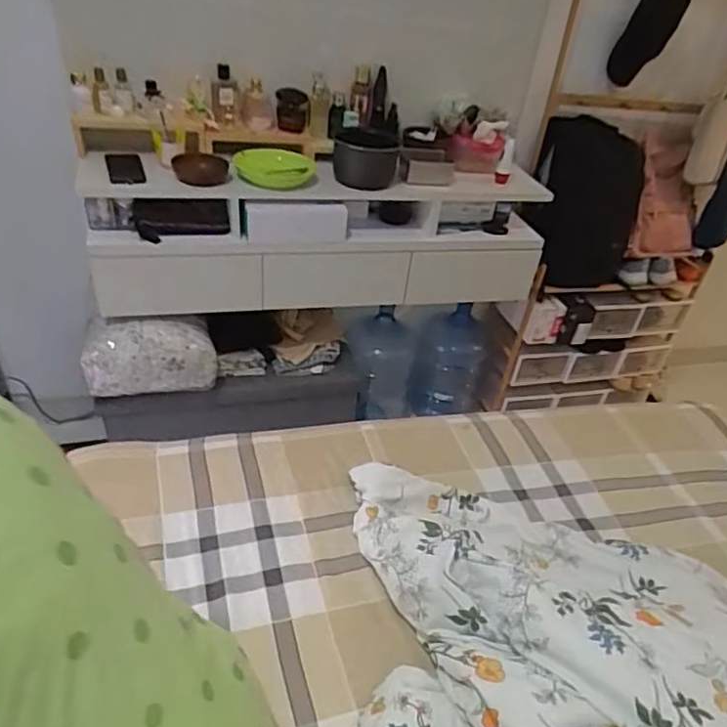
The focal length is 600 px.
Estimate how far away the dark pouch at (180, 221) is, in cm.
140.6
